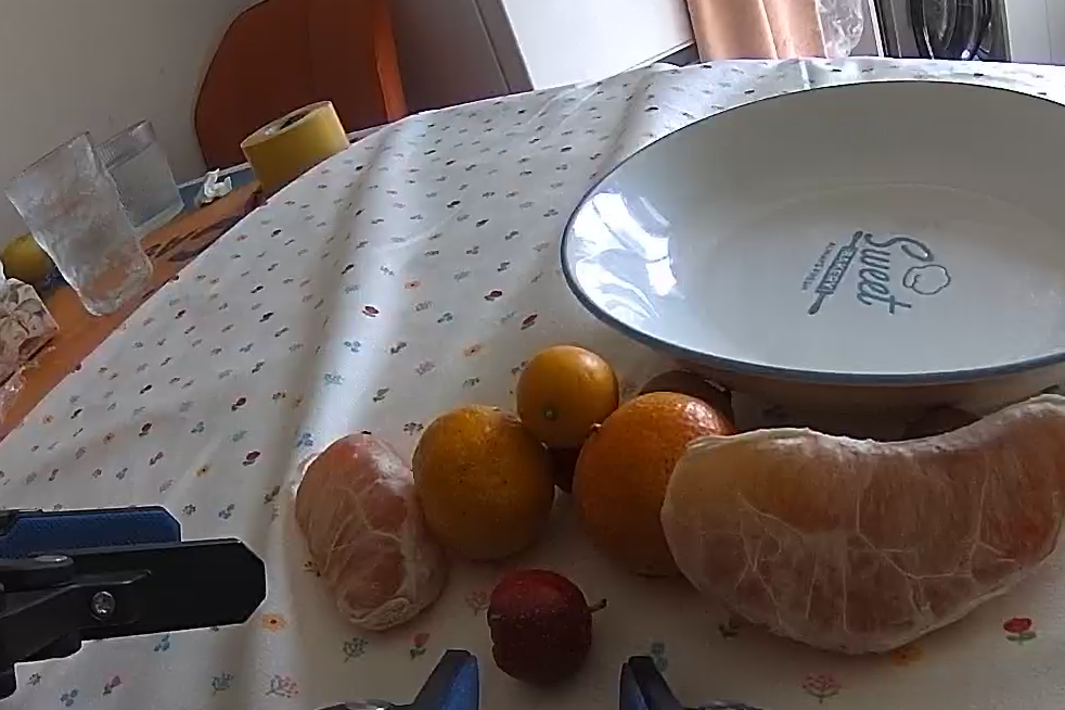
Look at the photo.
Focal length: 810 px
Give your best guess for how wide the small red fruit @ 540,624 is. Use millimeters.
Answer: Roughly 23 millimeters.
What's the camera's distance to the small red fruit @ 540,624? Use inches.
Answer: 6.7 inches or so.
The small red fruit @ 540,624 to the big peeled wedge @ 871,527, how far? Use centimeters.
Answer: About 7.2 centimeters, straight-line.
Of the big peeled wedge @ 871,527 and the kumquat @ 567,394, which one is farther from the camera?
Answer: The kumquat is farther.
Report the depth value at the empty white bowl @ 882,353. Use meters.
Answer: The depth is 0.217 meters.
